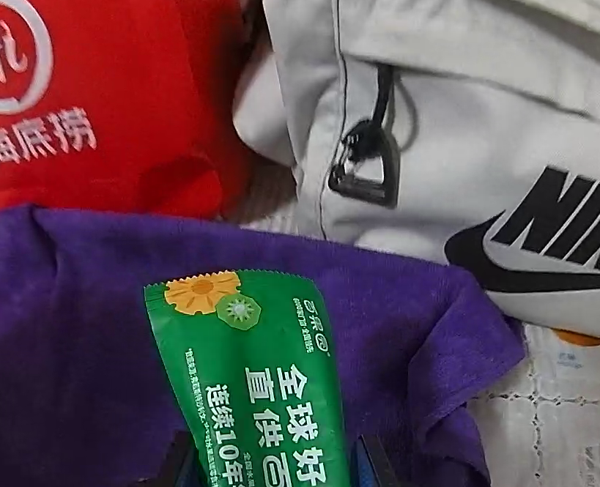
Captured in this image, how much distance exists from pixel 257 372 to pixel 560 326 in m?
0.188

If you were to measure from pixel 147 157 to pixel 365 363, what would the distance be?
0.556ft

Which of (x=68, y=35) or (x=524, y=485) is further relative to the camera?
(x=68, y=35)

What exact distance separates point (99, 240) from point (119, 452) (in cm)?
13.7

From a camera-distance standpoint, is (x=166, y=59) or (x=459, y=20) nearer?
(x=459, y=20)

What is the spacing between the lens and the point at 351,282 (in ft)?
0.735

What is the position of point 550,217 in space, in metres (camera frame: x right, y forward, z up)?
(0.110, 0.178, 0.016)

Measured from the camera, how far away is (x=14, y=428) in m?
0.193

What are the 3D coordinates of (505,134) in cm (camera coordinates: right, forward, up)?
(8.5, 17.1, 4.8)

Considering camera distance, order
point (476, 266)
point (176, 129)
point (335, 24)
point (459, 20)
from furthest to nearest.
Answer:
point (176, 129)
point (476, 266)
point (335, 24)
point (459, 20)

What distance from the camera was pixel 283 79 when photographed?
8.55 inches

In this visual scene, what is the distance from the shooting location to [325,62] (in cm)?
20.3

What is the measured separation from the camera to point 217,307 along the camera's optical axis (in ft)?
0.404

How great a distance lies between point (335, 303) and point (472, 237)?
0.075m

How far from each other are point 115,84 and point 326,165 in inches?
4.84

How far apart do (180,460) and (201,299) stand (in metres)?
0.047

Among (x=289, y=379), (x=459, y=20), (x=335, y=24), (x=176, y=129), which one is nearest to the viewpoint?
(x=289, y=379)

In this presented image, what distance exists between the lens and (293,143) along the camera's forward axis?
0.239 m

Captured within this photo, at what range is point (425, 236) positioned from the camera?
21.3 centimetres

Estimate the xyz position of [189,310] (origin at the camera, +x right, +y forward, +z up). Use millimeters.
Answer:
(-31, 122, -18)

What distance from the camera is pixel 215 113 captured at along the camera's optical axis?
0.255 meters

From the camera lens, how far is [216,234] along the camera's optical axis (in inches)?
9.66
